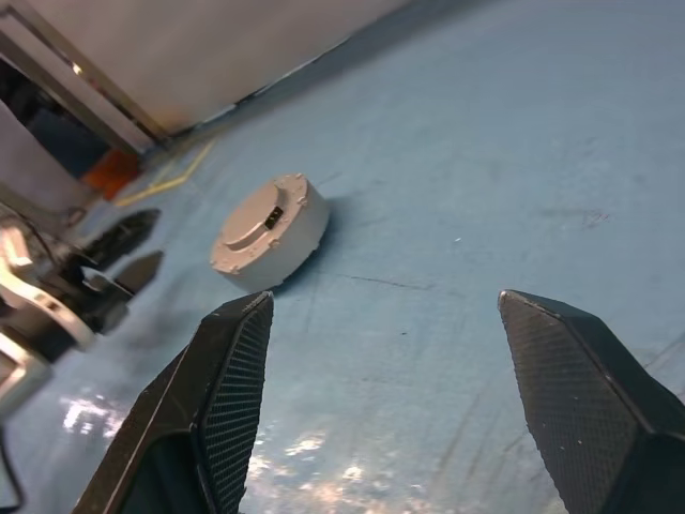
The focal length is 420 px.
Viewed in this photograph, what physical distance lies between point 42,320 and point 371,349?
0.764 ft

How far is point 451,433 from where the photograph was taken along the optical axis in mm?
161

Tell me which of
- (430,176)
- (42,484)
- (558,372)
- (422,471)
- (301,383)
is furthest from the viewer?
(42,484)

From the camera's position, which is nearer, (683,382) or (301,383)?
(683,382)

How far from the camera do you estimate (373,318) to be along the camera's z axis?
222 millimetres

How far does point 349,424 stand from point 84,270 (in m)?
0.257

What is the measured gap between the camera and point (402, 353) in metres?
0.197

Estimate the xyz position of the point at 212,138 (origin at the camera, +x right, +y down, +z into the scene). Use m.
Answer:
(-0.223, -0.213, 0.751)

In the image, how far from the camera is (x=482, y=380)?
0.545 ft

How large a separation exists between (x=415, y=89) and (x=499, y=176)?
0.166 m

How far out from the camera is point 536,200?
0.206 meters

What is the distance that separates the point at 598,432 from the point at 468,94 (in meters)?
0.286

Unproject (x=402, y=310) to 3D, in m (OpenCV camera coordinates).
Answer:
(0.033, 0.026, 0.214)

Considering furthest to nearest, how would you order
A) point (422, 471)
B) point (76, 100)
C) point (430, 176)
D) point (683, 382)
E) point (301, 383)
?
point (76, 100)
point (430, 176)
point (301, 383)
point (422, 471)
point (683, 382)

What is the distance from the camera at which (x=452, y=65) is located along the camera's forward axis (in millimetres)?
353

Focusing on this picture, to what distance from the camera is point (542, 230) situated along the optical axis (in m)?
0.193

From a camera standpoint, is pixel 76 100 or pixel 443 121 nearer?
pixel 443 121

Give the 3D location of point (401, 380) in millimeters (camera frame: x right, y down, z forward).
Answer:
(29, 55, 188)

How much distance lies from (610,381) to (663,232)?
0.129 metres

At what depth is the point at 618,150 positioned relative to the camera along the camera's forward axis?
0.639 ft

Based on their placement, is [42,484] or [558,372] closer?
[558,372]

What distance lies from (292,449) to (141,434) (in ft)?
0.507

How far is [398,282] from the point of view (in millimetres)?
228
